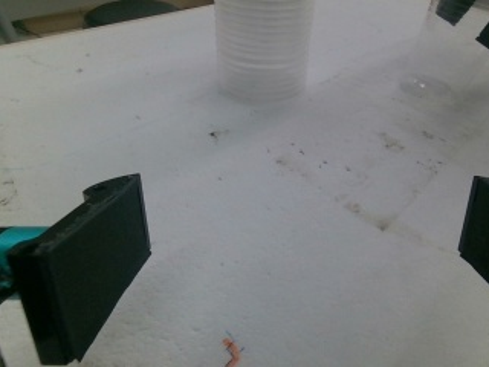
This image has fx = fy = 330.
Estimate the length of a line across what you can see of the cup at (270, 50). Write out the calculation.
Physical size: about 6.6 cm
Edges: (217, 50), (307, 50)
Size in pixels = 307 - 217 = 90 px
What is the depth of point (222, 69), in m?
0.25
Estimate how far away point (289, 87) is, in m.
0.25
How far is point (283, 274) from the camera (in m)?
0.14
